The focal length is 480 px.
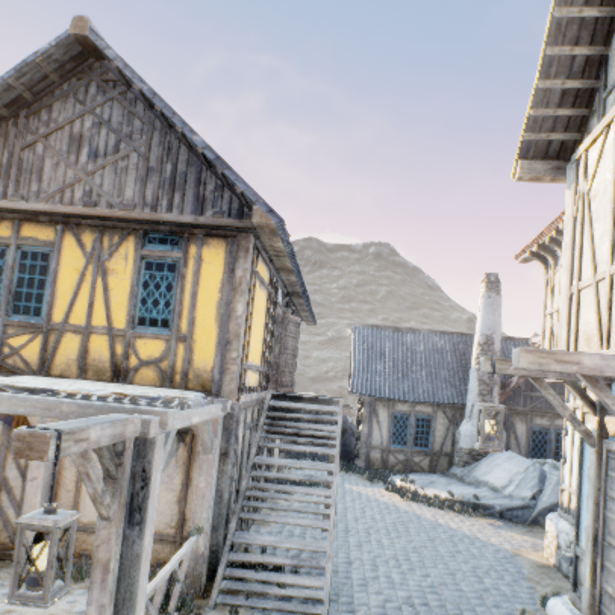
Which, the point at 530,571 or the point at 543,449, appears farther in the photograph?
the point at 543,449

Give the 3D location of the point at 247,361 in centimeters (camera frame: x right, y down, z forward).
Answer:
(-109, 103, 892)

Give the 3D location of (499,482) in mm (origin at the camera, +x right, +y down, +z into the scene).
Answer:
(6138, 5636, 14984)

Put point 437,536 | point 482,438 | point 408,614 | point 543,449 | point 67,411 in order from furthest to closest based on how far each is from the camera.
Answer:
point 543,449, point 437,536, point 408,614, point 482,438, point 67,411

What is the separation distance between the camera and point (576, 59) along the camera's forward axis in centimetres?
688

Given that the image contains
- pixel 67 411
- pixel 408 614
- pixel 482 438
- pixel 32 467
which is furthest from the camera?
pixel 32 467

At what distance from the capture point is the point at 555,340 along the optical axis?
33.6ft

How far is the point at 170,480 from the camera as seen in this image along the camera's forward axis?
8.00 m

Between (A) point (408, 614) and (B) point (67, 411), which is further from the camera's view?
(A) point (408, 614)

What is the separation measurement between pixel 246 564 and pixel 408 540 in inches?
173

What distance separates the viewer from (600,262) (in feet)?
18.9

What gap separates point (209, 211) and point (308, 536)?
724 cm

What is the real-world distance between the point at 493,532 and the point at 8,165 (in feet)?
43.8

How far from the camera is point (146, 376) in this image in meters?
8.27

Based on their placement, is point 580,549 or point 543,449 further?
point 543,449

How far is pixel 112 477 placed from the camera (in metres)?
4.40

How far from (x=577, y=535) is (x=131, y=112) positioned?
31.0 ft

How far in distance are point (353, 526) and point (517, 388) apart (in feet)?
31.4

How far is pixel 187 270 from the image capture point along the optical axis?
8507mm

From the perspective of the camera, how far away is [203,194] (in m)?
8.43

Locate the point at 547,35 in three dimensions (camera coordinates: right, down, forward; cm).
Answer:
(328, -367, 681)

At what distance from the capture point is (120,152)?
860 centimetres

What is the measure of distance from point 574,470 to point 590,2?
838 centimetres
